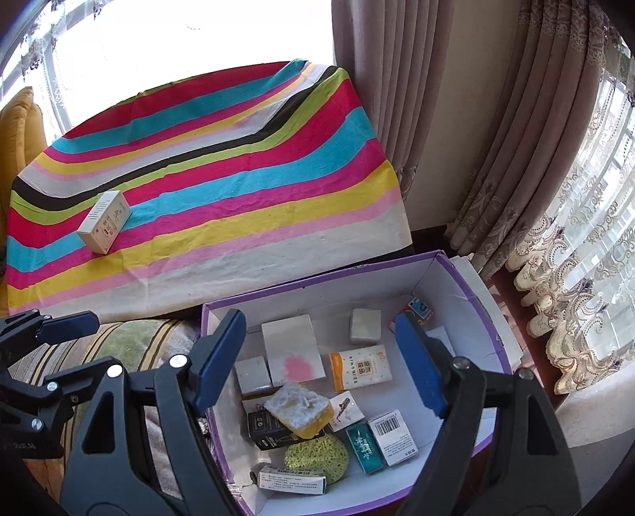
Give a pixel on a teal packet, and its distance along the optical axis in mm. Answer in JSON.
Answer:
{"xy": [364, 447], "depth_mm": 208}

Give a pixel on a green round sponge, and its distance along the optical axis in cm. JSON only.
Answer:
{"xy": [317, 456], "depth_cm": 21.3}

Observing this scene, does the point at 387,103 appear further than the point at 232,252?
Yes

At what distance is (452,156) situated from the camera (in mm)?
718

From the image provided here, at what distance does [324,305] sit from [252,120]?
0.453m

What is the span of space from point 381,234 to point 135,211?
1.325 ft

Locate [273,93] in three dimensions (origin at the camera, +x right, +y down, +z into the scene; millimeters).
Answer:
(-125, -398, 536)

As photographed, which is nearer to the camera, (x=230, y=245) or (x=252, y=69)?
(x=230, y=245)

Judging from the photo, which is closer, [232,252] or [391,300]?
[232,252]

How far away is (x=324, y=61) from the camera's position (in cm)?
49.2

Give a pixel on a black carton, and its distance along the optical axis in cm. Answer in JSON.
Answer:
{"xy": [266, 430], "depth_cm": 20.8}

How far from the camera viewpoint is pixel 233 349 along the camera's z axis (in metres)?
0.097

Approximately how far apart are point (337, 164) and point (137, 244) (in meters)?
0.341

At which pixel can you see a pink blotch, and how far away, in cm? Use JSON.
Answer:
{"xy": [298, 370], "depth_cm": 26.8}

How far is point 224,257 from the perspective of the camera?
0.281m

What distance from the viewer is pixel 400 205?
0.324 meters

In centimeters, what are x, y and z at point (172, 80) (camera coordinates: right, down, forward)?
(-42.7, -47.8, 48.2)

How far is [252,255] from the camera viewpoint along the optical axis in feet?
0.935

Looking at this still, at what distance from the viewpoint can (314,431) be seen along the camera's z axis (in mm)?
193

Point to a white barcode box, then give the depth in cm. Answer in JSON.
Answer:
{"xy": [392, 438], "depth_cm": 20.9}

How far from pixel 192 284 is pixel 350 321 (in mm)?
210

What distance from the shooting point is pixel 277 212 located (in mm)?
332
